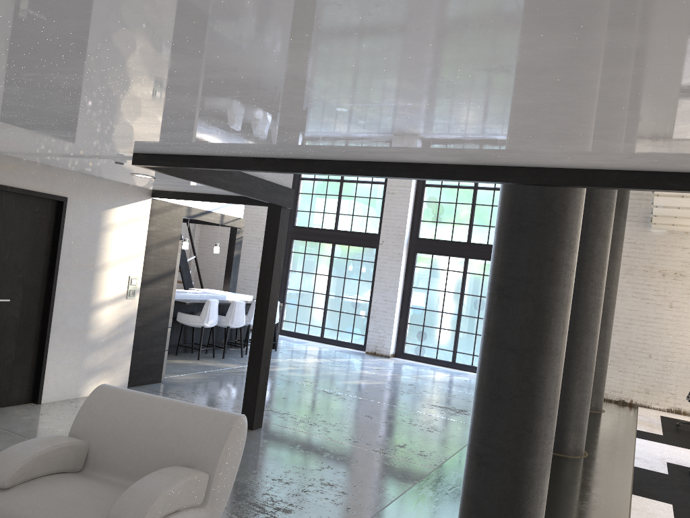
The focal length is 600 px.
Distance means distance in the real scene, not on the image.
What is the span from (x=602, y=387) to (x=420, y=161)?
7386 mm

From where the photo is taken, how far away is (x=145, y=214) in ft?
22.1

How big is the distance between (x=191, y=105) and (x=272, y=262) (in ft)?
10.9

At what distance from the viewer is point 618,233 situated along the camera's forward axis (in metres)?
9.14

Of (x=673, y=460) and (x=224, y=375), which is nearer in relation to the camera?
(x=673, y=460)

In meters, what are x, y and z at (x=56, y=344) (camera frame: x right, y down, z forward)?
(-2.84, 0.75, 5.88)

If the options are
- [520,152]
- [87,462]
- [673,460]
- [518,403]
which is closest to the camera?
[520,152]

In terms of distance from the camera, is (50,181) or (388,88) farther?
(50,181)

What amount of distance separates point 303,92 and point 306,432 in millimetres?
4476

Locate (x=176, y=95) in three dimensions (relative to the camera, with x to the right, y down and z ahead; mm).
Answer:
(-687, -705, 2440)

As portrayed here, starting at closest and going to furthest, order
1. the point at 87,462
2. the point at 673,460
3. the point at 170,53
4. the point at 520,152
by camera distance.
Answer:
the point at 170,53 → the point at 520,152 → the point at 87,462 → the point at 673,460

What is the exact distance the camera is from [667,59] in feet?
4.86

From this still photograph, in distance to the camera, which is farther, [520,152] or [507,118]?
[520,152]

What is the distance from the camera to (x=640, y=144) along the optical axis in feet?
7.50

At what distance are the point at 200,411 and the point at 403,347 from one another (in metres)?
9.19

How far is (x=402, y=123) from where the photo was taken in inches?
95.2

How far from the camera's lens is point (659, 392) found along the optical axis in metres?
9.95

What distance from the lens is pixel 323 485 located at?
4.59 metres

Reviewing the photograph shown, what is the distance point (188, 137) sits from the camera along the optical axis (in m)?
3.34

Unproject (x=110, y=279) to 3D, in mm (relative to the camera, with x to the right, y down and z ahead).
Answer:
(-2507, 121, 6379)

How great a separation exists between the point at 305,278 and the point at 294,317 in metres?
0.91

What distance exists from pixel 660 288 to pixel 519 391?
7.70 meters

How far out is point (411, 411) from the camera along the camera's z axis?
298 inches
